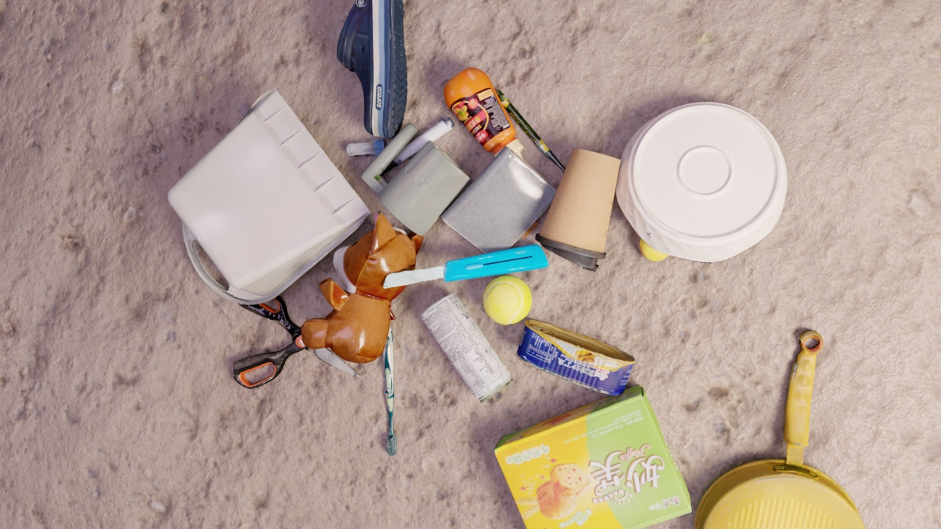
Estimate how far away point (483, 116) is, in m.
0.866
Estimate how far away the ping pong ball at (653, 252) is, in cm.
86.2
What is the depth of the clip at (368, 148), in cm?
96.0
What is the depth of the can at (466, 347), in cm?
91.4
